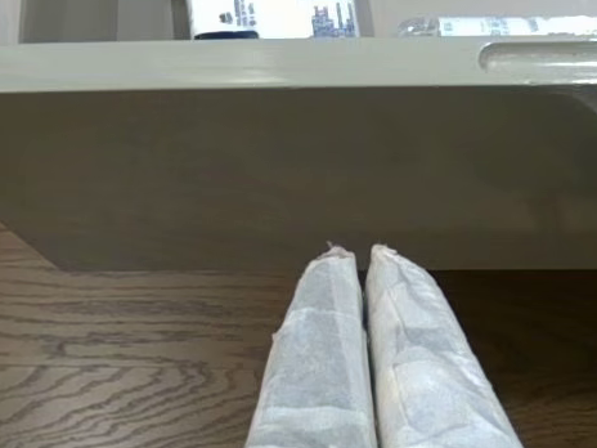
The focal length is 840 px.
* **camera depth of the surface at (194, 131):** 0.312 m
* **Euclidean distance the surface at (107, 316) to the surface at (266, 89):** 0.639 m
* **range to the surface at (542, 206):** 0.374 m
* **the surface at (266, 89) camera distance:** 0.284 m
